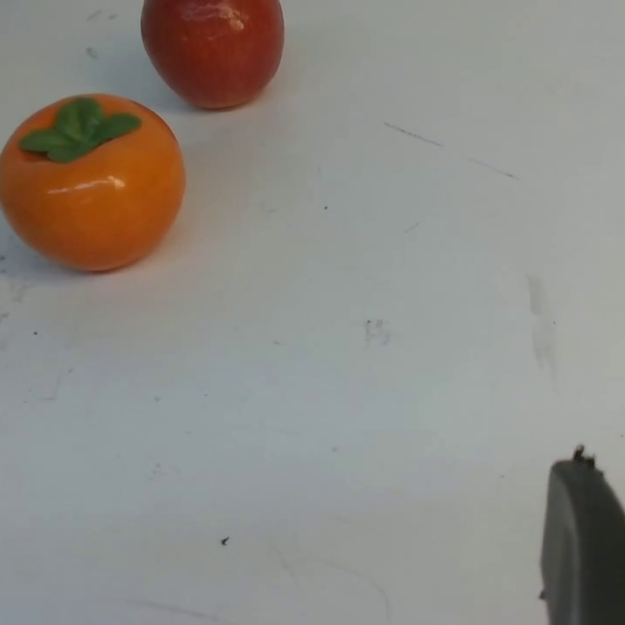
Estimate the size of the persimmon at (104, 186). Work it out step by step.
Actual size ≈ 8.0 cm
Edge pixels: (9, 139), (173, 220)
Size in pixels = sqrt((173 - 9)^2 + (220 - 139)^2) = 183 px
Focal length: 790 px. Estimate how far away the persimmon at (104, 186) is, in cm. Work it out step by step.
Depth = focal length * actual size / size in pixels = 790 * 8.0 / 183 = 34.5 cm
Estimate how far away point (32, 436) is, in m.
0.299
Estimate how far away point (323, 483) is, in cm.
27.0
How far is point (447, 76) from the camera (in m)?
0.472
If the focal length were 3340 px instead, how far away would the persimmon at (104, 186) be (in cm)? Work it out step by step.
Depth = focal length * actual size / size in pixels = 3340 * 8.0 / 183 = 146.0 cm
